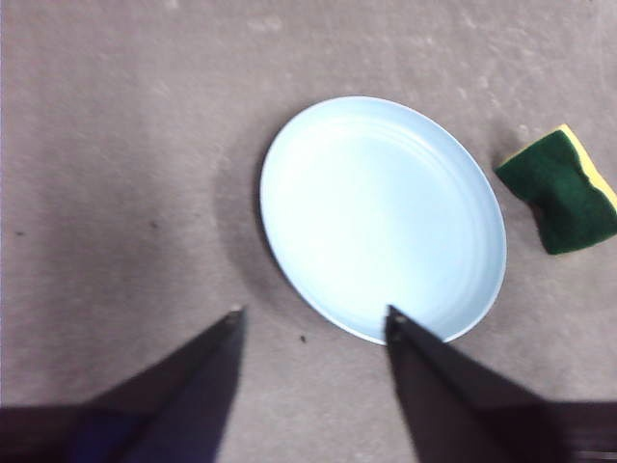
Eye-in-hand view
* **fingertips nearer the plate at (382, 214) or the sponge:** the plate
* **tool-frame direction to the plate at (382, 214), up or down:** down
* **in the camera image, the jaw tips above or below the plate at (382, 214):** below
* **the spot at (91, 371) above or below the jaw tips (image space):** below
